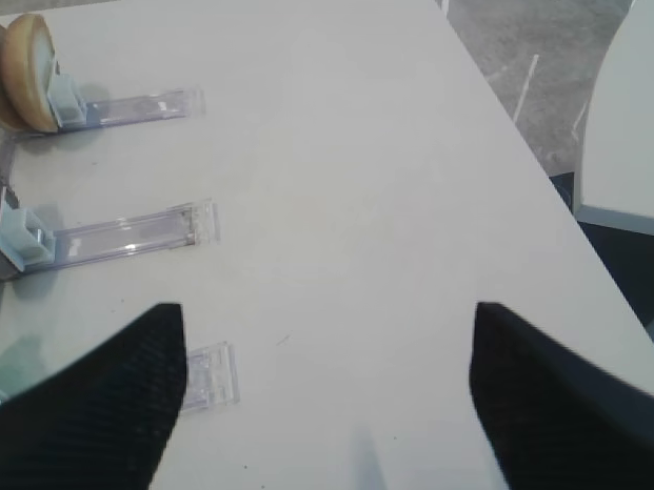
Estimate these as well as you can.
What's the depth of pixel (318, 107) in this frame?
Relative to the camera, pixel (318, 107) sits at a depth of 18.9 inches.
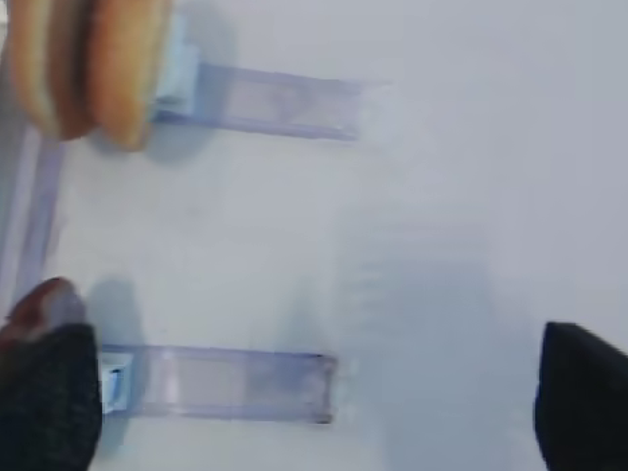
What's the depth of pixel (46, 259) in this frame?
Relative to the camera, pixel (46, 259) sits at a depth of 13.2 inches.
